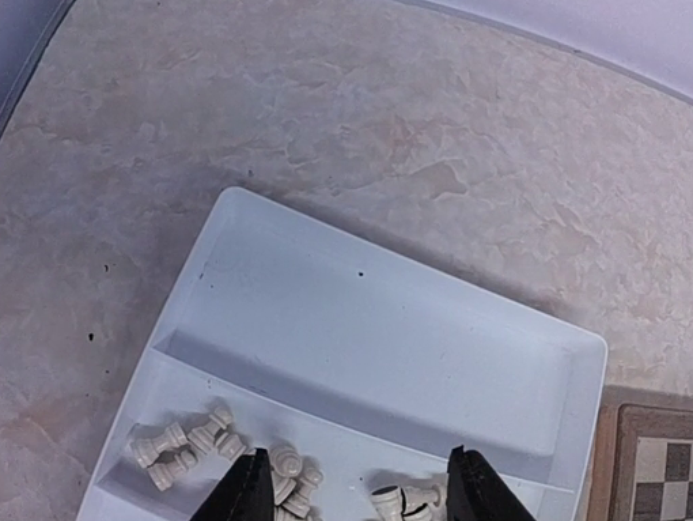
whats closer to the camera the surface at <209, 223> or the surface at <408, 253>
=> The surface at <209, 223>
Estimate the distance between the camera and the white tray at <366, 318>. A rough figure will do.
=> About 296mm
